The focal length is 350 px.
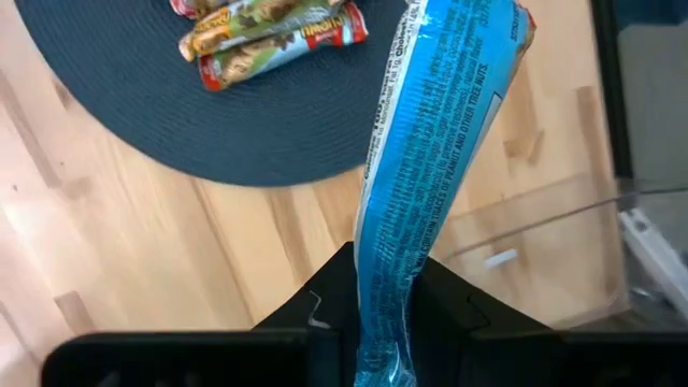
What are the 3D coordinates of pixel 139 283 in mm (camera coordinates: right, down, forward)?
(-196, 81, 326)

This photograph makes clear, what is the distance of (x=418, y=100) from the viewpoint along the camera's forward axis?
0.076 m

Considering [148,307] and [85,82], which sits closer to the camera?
[85,82]

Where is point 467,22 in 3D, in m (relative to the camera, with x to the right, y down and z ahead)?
(0.025, -0.037, 0.072)

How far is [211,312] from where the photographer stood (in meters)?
0.337

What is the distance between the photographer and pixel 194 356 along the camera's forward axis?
3.5 centimetres

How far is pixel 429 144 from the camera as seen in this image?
79 mm

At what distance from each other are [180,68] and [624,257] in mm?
446

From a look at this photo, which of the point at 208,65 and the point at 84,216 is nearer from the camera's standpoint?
the point at 208,65

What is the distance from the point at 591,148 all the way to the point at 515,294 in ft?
0.529

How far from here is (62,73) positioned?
0.921ft

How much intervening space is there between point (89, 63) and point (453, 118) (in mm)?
322

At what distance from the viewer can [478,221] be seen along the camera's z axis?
33.6cm

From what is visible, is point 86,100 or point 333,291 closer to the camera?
point 333,291

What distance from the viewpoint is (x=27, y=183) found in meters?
0.299

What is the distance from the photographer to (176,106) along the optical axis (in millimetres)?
292

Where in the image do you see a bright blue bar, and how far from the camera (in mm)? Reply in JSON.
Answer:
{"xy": [430, 161], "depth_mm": 80}

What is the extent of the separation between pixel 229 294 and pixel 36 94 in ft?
0.770
